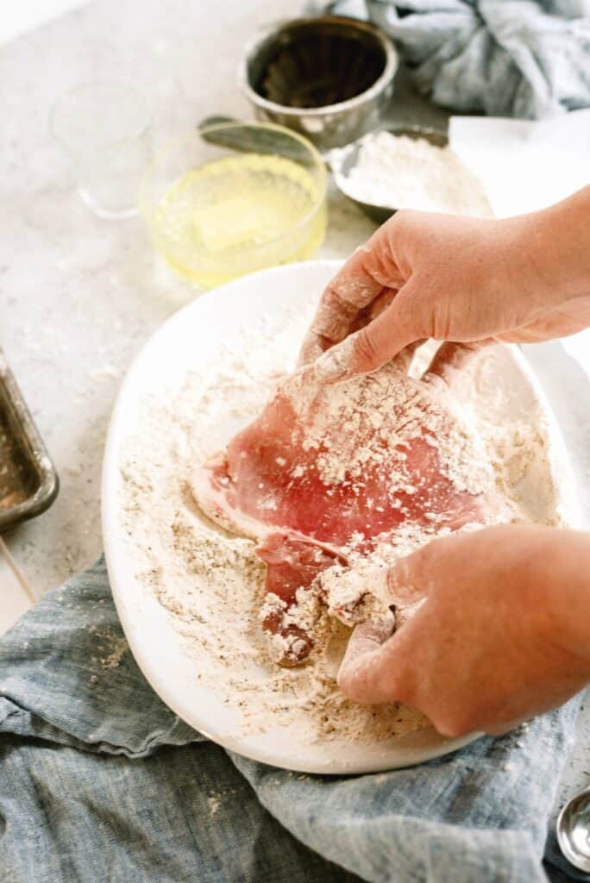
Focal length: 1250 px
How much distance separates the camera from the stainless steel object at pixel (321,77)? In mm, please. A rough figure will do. around 874 mm
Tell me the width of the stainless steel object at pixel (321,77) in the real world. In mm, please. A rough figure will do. around 106 mm
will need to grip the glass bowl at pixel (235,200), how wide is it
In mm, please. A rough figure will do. around 122 mm
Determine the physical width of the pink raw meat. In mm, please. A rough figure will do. around 129 mm
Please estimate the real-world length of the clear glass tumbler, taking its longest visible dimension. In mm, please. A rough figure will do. around 94 mm
